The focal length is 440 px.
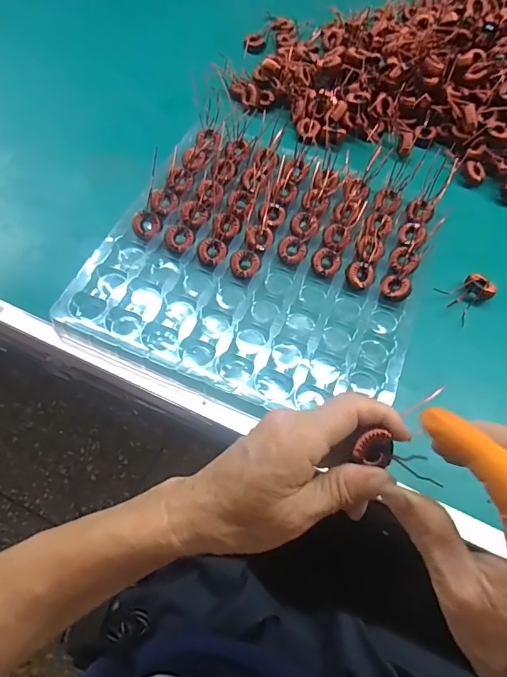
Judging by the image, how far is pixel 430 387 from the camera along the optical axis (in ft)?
1.220

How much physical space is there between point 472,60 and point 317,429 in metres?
0.483

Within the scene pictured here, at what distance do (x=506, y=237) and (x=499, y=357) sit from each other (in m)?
0.142

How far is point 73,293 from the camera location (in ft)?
1.242

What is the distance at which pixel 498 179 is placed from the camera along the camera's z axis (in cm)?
50.3

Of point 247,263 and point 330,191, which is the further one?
point 330,191

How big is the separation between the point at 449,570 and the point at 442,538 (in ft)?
0.046

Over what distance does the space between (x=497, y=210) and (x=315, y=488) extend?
40.4 centimetres

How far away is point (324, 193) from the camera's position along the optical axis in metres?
0.457

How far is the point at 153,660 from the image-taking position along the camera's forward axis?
36.5 centimetres

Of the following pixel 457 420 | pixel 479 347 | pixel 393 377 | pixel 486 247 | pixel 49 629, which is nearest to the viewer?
pixel 457 420

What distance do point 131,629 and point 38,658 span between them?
2.158 ft

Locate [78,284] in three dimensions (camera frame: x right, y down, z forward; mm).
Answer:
(-153, -47, 385)

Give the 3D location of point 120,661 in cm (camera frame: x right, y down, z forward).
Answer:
(-11.3, 27.3, 37.5)

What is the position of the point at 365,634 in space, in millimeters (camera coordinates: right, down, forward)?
(95, 251, 376)

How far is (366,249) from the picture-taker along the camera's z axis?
426 millimetres

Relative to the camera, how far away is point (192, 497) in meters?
0.252

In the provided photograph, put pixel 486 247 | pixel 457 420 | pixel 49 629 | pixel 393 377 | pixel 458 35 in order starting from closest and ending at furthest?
pixel 457 420 < pixel 49 629 < pixel 393 377 < pixel 486 247 < pixel 458 35

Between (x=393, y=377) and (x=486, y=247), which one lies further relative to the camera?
(x=486, y=247)

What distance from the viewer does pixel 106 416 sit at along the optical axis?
107.3 cm

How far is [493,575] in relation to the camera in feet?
0.637

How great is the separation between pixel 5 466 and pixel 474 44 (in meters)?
1.140

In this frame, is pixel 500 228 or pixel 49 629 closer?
pixel 49 629
